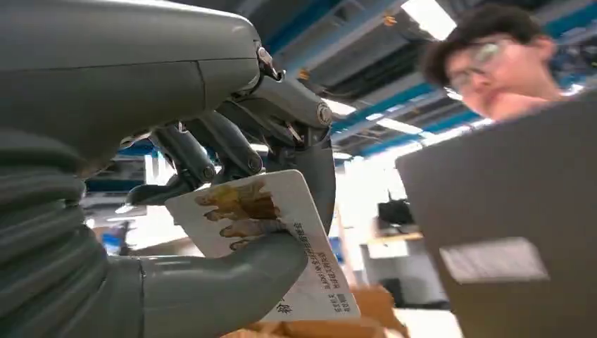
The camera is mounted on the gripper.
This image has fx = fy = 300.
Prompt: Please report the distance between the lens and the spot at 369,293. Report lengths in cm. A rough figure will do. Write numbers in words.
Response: Twenty-three centimetres.

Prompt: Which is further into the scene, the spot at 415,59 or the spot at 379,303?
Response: The spot at 415,59.

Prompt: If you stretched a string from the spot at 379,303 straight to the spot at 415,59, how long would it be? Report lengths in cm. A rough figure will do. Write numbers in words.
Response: Three hundred seventy-seven centimetres.

